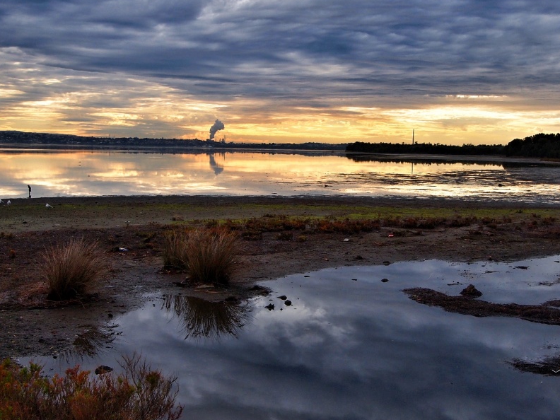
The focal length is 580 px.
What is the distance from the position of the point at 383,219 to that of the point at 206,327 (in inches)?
484

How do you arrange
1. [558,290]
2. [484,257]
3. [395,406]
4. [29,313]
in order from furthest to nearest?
[484,257]
[558,290]
[29,313]
[395,406]

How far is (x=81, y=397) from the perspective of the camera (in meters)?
4.77

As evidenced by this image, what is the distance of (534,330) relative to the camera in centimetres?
830

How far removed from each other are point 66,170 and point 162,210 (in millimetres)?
33372

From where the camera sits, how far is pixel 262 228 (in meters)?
17.4

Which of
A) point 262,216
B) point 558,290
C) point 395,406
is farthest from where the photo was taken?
point 262,216

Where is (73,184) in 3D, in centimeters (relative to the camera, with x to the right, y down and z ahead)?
(-1325, -160, 3759)

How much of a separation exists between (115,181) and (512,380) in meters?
38.1

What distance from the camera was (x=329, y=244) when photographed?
1532cm

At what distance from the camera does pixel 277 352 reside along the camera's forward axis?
24.5 feet

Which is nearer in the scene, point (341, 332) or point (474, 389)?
point (474, 389)

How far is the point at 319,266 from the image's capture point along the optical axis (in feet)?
41.8

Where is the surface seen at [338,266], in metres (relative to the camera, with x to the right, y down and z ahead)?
(1.28, 1.25, 12.70)

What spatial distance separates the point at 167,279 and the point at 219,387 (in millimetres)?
5226

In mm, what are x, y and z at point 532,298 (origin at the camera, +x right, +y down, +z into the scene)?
(4394, 1547, 10006)

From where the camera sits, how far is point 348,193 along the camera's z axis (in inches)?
1291

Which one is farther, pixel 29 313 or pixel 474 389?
pixel 29 313

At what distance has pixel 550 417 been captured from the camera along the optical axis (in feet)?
18.6

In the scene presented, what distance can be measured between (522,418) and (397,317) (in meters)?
3.43

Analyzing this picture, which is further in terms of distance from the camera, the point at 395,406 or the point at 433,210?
the point at 433,210

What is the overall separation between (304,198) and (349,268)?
17.3m

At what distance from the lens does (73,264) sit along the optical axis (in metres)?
9.43
